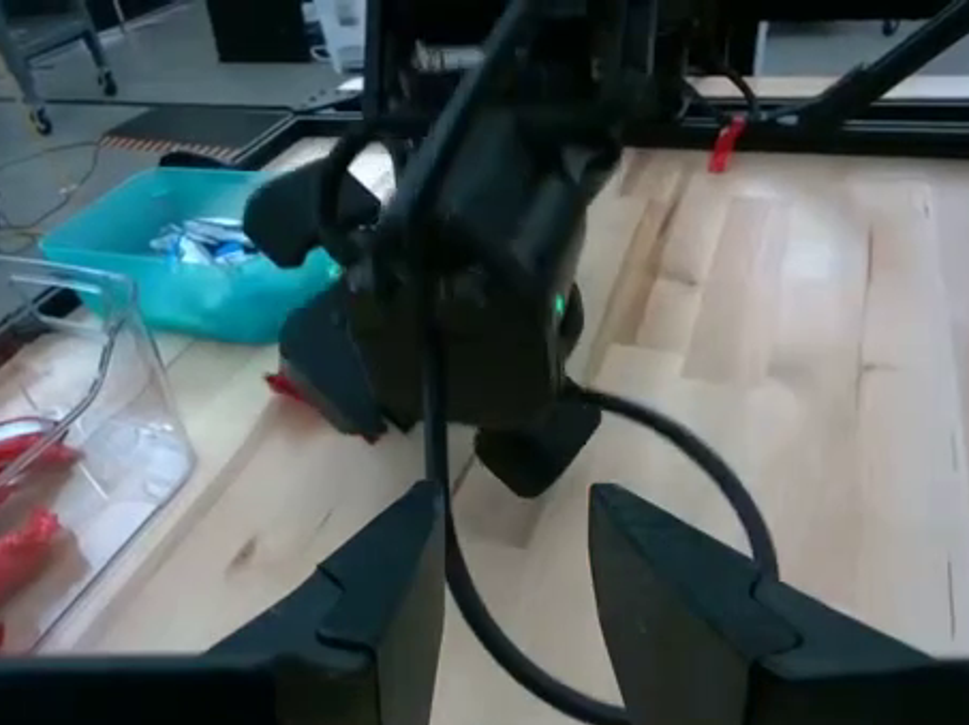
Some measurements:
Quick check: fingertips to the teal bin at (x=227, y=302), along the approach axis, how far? approx. 336mm
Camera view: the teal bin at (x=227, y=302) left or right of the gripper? left
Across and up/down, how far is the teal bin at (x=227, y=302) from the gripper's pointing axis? left by 156mm / down by 42mm
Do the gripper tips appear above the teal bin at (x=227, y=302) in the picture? no
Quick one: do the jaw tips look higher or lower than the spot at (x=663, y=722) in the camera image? higher
